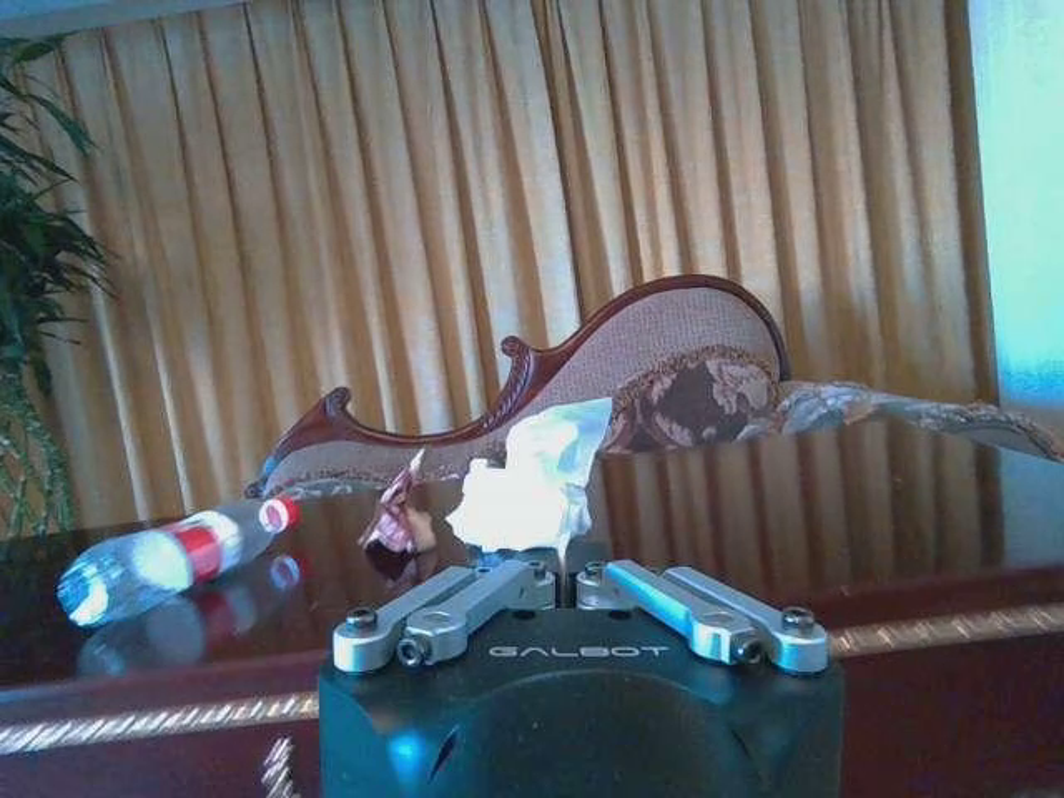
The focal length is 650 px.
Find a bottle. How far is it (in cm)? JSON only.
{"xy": [127, 574], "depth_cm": 48.1}
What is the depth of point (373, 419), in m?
2.557
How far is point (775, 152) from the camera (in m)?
2.435
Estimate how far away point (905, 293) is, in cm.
247.6
